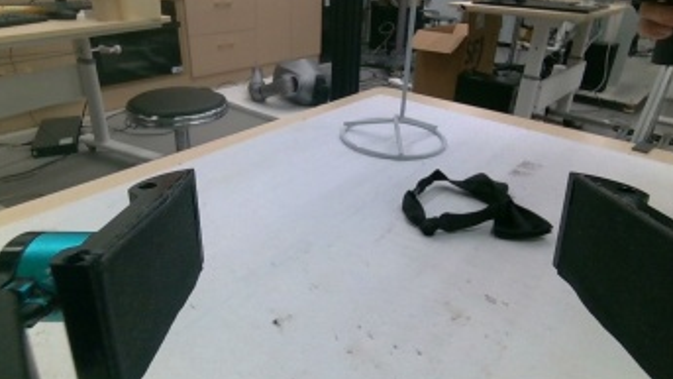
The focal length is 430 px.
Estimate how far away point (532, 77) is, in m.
2.001
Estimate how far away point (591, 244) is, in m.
0.085
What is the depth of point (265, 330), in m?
0.261
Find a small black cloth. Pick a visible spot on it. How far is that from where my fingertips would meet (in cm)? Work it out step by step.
Where the fingertips would meet: at (372, 198), depth ≈ 11.4 cm
Small black cloth: at (518, 224), depth ≈ 35.9 cm
Forward = object depth − fingertip depth = 35.9 − 11.4 = 24.5 cm
Right of the fingertips ≈ 14.5 cm
Down from the fingertips ≈ 3.8 cm
Distance = √(forward² + right² + down²) = √(24.5² + 14.5² + 3.8²) = 28.7 cm
